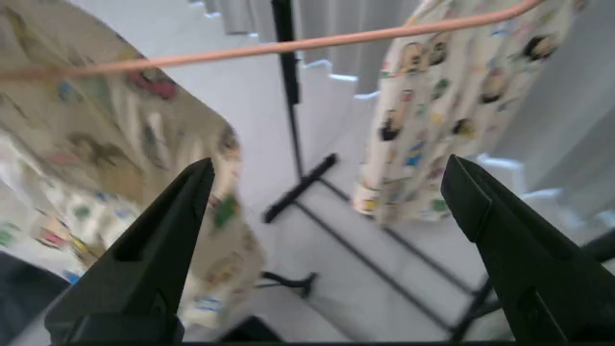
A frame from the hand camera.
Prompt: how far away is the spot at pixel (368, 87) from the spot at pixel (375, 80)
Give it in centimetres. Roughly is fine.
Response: 6 cm

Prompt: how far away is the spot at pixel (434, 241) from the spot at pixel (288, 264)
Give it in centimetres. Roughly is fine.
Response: 53 cm

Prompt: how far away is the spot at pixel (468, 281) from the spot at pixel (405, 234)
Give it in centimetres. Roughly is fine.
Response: 25 cm

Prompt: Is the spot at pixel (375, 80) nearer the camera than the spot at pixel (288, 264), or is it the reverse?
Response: the spot at pixel (288, 264)

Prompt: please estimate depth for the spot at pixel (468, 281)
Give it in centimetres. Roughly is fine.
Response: 102 cm

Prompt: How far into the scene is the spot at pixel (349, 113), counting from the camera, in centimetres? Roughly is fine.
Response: 148 cm

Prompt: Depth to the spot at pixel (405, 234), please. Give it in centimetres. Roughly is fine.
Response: 112 cm

